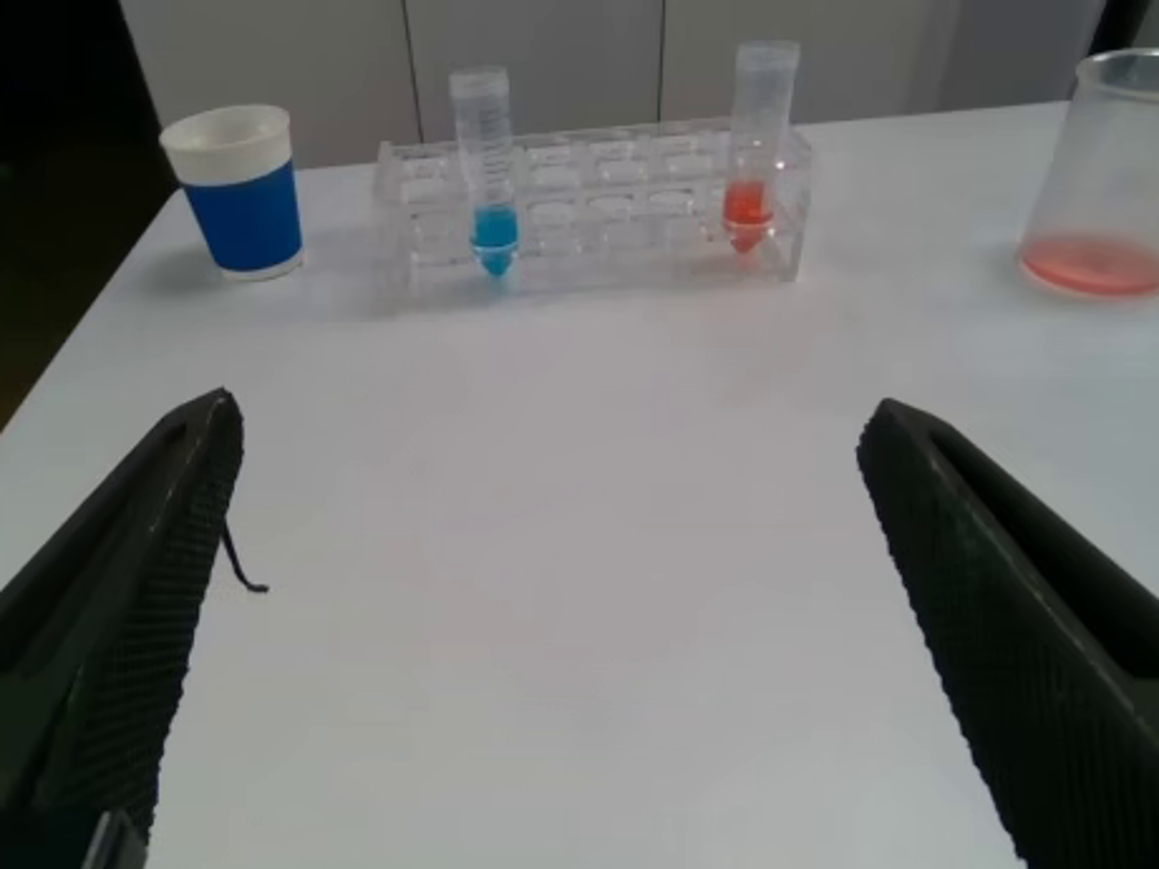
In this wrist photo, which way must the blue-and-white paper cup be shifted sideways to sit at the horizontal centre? Right
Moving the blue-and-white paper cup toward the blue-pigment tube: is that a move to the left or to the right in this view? Right
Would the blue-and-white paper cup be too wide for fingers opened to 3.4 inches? No
